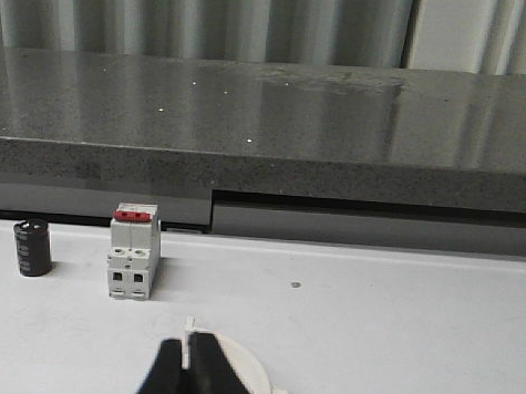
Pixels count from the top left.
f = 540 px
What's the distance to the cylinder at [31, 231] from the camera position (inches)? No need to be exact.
19 in.
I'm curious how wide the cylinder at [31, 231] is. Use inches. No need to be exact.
1 in.
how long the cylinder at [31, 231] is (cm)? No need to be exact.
5 cm.
